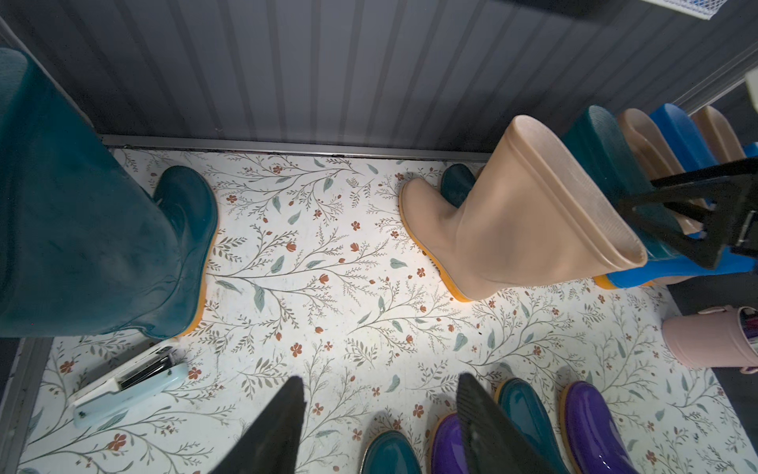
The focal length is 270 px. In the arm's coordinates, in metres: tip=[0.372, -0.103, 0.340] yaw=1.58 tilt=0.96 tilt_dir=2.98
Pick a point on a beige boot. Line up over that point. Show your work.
Beige boot: pixel (535, 229)
Going straight down, the gripper lands at: (325, 383)
Gap right in the picture: about 0.201 m
Gap up in the picture: about 0.140 m
Picture right, in the arm's axes = (cos(yaw), sin(yaw)) = (cos(1.58), sin(1.58)) = (-0.009, 1.000)
Picture up, in the arm's axes = (-sin(yaw), cos(yaw)) = (-1.000, -0.009)
Move = gap right * picture right + gap up * picture up = 0.201 * (-0.009, 1.000) + 0.140 * (-1.000, -0.009) = (-0.142, 0.200) m
Target = tip + move = (0.372, -0.103) + (-0.142, 0.200) = (0.230, 0.097) m
Distance to move = sqrt((-0.142)^2 + 0.200^2) = 0.245 m
Lined up before moving (within 0.02 m)? 0.245 >= 0.02, so no
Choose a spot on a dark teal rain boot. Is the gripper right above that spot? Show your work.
Dark teal rain boot: pixel (104, 251)
Going straight down, the gripper lands at: (325, 383)
Gap right in the picture: about -0.184 m
Gap up in the picture: about 0.084 m
Picture right, in the arm's axes = (cos(yaw), sin(yaw)) = (cos(1.58), sin(1.58)) = (-0.009, 1.000)
Picture up, in the arm's axes = (-sin(yaw), cos(yaw)) = (-1.000, -0.009)
Move = gap right * picture right + gap up * picture up = -0.184 * (-0.009, 1.000) + 0.084 * (-1.000, -0.009) = (-0.082, -0.185) m
Target = tip + move = (0.372, -0.103) + (-0.082, -0.185) = (0.290, -0.288) m
Distance to move = sqrt((-0.082)^2 + (-0.185)^2) = 0.202 m
Lined up (within 0.02 m)? 0.202 >= 0.02, so no
